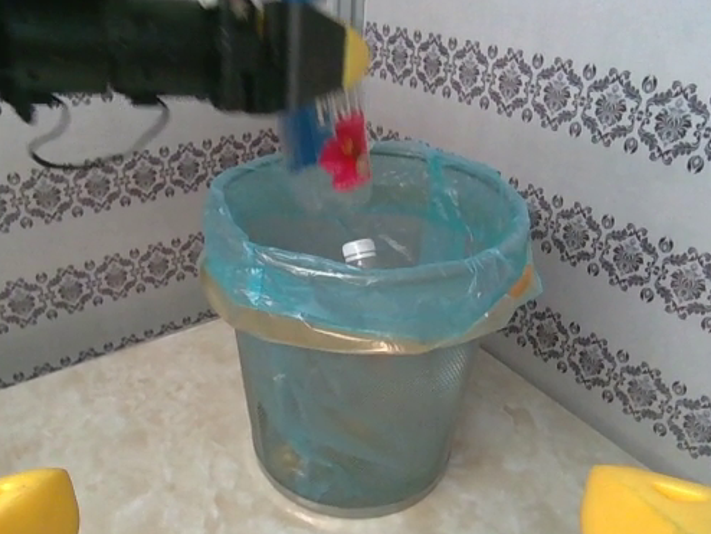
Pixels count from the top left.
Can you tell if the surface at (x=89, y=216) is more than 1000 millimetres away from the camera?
No

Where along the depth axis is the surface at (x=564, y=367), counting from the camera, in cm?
Around 67.3 centimetres

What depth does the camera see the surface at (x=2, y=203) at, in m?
Around 0.629 metres

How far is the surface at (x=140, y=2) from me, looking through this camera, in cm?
Around 30.1 centimetres

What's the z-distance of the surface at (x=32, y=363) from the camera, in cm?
Around 73.1 centimetres

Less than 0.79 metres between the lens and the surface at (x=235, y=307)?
Yes

